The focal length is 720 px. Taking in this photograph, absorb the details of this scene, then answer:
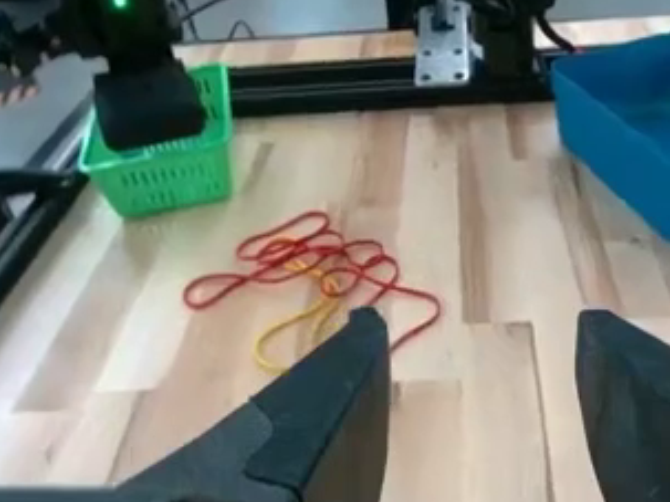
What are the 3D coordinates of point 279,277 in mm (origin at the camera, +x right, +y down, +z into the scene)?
(-36, 18, 498)

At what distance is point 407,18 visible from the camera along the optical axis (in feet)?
3.155

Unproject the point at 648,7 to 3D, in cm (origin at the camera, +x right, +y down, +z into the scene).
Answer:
(119.8, -92.9, 257.1)

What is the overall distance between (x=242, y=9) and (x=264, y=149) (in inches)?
105.35

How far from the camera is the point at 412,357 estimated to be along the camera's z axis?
0.424 m

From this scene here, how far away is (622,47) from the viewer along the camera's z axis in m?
0.558

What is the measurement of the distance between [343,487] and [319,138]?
1.884 ft

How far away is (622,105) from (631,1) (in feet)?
7.898

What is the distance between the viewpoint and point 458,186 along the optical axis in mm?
548

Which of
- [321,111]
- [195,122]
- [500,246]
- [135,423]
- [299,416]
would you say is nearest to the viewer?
[299,416]

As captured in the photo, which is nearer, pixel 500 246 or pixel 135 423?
pixel 135 423

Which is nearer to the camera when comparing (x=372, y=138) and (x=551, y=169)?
(x=551, y=169)

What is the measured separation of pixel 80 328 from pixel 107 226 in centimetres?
11.2

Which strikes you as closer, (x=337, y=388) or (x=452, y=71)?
(x=337, y=388)

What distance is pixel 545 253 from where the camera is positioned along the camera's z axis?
47.6cm

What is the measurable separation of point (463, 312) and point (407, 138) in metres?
0.219

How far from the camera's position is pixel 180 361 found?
45.2 centimetres

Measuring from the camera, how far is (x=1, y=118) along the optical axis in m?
2.701

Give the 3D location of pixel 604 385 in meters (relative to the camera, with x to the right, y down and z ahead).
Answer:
(0.035, 0.017, 0.090)

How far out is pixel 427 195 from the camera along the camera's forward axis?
54.7 centimetres

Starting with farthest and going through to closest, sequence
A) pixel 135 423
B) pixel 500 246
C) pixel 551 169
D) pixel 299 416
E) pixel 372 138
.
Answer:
pixel 372 138, pixel 551 169, pixel 500 246, pixel 135 423, pixel 299 416

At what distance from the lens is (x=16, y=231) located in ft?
1.836

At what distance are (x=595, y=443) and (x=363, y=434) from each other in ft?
0.111
